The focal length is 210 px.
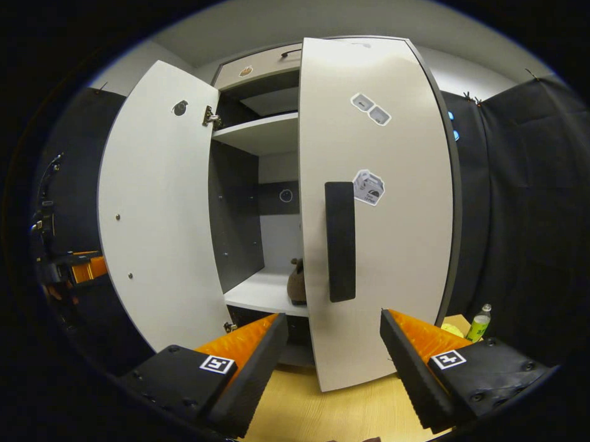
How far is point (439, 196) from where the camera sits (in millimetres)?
257

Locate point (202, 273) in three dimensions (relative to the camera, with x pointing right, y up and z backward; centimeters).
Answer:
(-20.0, -12.2, -38.0)

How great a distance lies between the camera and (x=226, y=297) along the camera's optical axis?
1.473ft

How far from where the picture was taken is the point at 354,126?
26.5cm

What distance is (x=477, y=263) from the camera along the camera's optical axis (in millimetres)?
705

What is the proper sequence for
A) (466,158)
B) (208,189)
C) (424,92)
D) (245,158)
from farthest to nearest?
(466,158)
(245,158)
(208,189)
(424,92)

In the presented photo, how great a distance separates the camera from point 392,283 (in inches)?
11.11

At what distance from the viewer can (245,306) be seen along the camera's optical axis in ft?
1.377

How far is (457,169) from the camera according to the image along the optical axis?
244mm

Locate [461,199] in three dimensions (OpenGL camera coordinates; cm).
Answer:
(27.6, 4.5, -25.0)

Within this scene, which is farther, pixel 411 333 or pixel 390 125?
pixel 390 125

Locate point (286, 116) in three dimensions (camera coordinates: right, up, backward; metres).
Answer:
(-0.024, 0.234, -0.347)

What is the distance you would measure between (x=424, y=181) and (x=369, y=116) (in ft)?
0.479

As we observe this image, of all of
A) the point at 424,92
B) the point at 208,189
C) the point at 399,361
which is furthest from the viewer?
the point at 208,189

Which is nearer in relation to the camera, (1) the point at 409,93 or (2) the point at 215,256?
(1) the point at 409,93

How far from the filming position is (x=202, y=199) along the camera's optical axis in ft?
1.289

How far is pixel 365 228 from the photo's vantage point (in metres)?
0.280

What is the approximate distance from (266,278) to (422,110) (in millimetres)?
626

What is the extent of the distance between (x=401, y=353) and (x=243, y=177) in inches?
23.54

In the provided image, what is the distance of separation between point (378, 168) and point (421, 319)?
32.7 cm

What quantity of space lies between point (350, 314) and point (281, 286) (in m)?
0.267

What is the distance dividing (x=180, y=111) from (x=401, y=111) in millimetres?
401

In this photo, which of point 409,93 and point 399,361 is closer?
point 399,361
